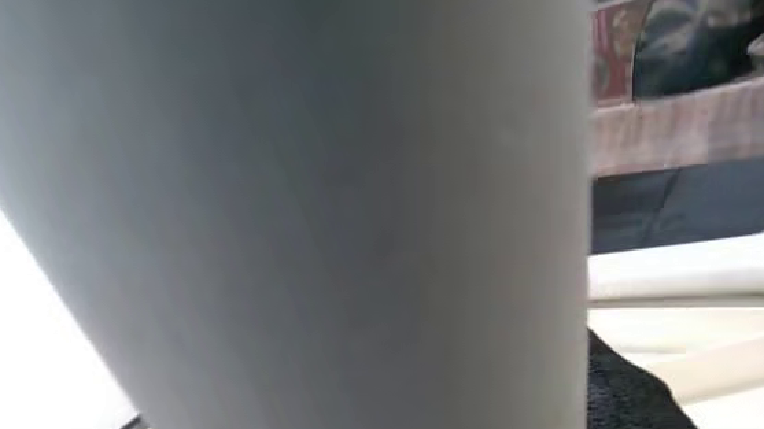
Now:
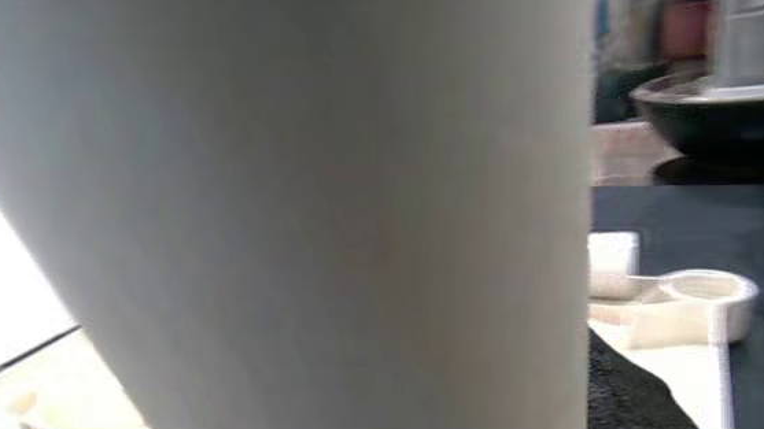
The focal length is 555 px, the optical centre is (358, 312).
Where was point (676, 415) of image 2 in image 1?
on the gripper
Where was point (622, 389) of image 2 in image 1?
on the gripper
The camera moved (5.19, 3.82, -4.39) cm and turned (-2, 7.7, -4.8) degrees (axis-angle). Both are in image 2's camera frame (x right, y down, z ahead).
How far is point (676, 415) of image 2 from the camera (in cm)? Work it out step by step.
Match in image 1: it moves with the camera, so can't triangulate
Depth ≈ 6.6 cm
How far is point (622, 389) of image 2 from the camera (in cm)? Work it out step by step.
Match in image 1: it moves with the camera, so can't triangulate
Depth ≈ 7.0 cm
